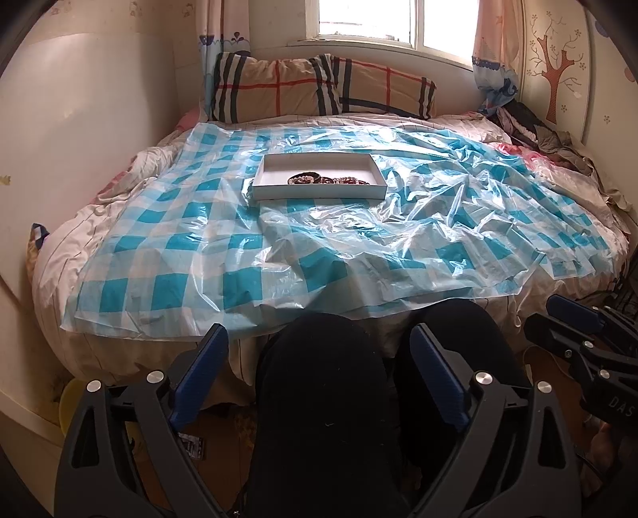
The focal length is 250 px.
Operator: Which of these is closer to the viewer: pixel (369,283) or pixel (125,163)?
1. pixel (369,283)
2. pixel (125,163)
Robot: 1.
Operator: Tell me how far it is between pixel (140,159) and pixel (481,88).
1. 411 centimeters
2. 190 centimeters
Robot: 2.
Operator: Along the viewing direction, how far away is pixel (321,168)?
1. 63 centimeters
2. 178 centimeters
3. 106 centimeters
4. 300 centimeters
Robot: 1.
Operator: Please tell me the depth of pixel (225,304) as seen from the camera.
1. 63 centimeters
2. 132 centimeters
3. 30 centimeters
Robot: 3.
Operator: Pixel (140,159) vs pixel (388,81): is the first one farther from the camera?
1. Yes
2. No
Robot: 2.
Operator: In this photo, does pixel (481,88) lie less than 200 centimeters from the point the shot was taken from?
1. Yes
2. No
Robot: 1.
